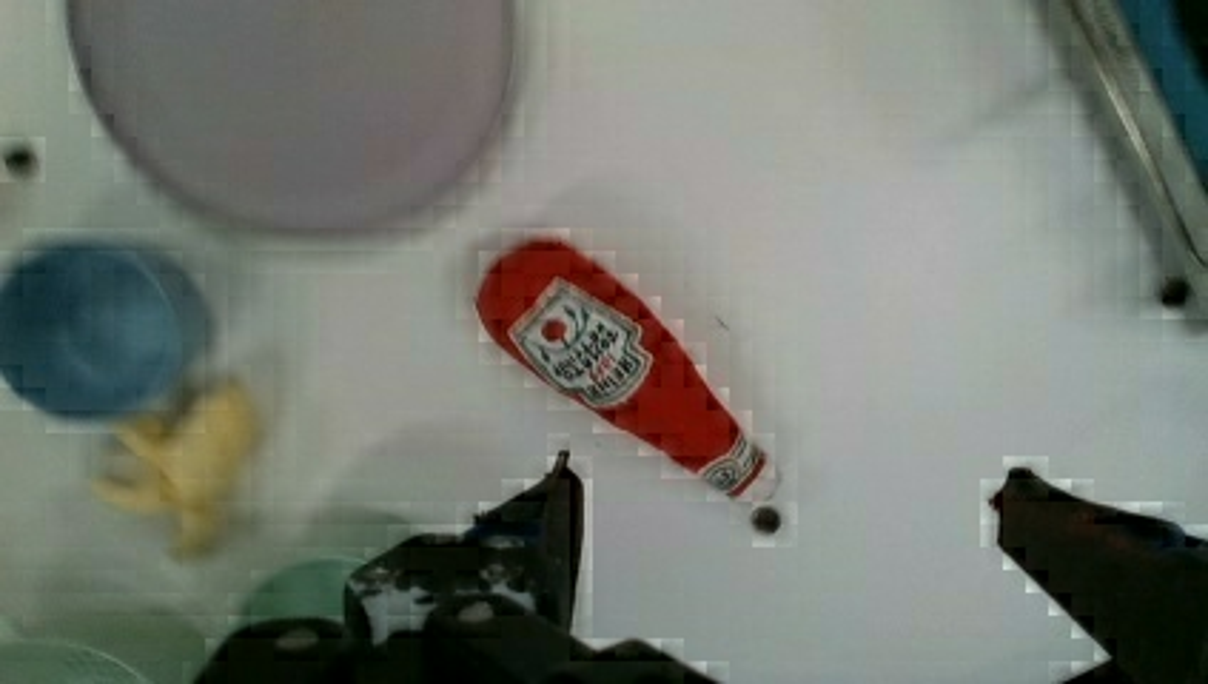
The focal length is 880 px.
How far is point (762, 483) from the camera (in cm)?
47.3
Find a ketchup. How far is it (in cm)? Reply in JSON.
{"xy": [568, 320], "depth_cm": 43.9}
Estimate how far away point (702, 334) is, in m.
0.477
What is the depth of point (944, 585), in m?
0.490
